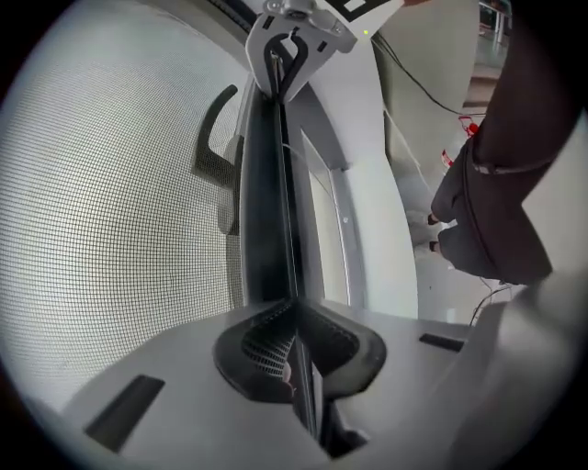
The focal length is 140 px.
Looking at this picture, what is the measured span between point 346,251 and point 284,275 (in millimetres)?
650

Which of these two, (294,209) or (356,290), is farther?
(356,290)

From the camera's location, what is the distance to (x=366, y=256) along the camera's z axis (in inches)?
27.21

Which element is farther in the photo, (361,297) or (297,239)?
(361,297)

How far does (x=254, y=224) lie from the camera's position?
4.62 inches

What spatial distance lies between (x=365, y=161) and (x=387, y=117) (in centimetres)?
28.3

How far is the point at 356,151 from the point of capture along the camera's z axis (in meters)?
0.663

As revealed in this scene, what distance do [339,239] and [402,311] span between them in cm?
51.5

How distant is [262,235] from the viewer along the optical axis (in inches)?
4.63

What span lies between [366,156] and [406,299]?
820 millimetres

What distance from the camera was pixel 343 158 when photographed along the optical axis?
2.313ft

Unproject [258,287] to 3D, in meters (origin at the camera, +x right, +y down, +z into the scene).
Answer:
(-0.029, 0.044, 0.107)

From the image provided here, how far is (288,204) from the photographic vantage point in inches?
5.06

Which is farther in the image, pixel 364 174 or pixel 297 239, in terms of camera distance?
pixel 364 174

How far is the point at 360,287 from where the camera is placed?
66.8 centimetres

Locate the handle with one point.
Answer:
[208, 129]

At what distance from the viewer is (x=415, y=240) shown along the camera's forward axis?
0.715 metres

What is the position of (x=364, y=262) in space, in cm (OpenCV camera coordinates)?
(37.4, 15.6, 68.9)
